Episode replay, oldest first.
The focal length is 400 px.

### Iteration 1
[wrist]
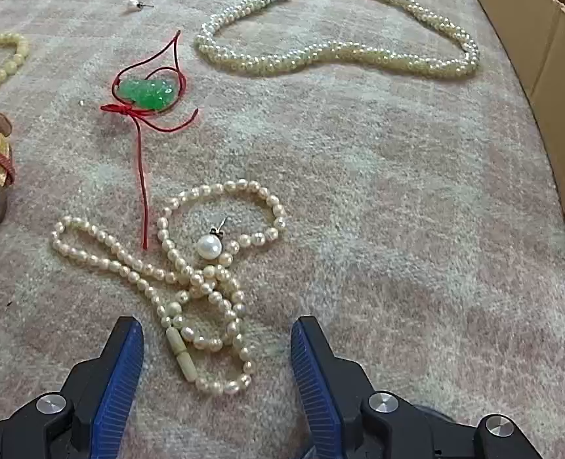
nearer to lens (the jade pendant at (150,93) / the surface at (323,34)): the jade pendant at (150,93)
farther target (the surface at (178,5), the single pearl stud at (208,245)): the surface at (178,5)
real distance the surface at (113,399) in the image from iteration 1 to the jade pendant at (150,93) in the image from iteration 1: 13 cm

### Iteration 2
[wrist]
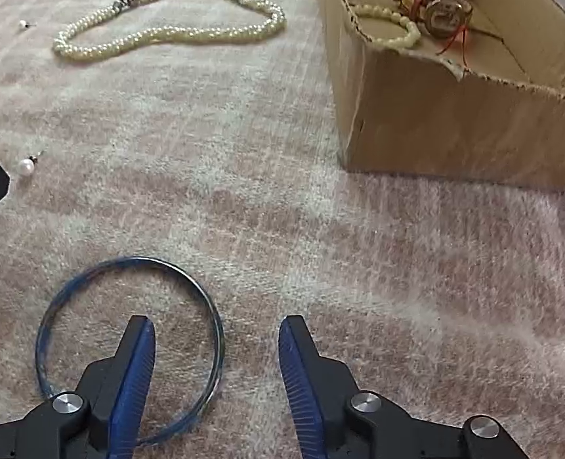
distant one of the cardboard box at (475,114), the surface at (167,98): the surface at (167,98)

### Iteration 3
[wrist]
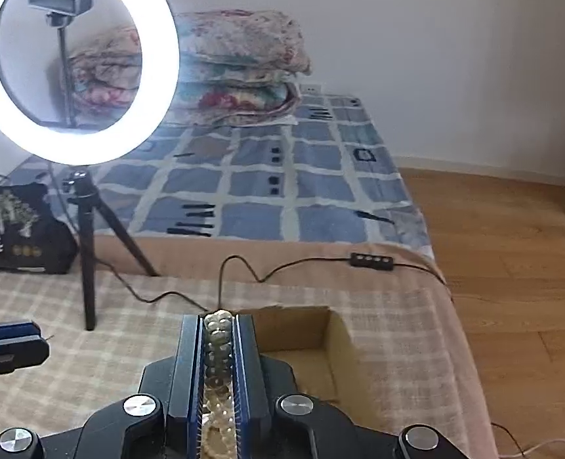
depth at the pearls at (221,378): 11 cm
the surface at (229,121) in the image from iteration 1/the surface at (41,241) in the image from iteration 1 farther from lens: the surface at (229,121) in the image from iteration 1
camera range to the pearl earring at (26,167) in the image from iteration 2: 16 cm

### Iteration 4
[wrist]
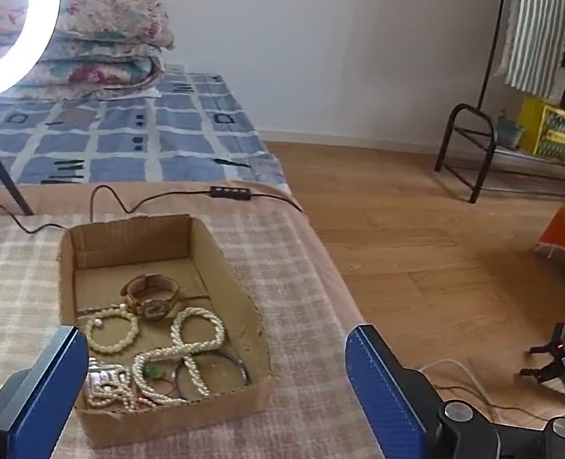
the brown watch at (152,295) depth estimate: 43 cm
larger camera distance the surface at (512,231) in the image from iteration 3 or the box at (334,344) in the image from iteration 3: the surface at (512,231) in the image from iteration 3
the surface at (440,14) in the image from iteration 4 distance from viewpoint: 168 cm
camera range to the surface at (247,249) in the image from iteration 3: 63 cm
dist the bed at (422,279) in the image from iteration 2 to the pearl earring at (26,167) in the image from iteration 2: 18 cm
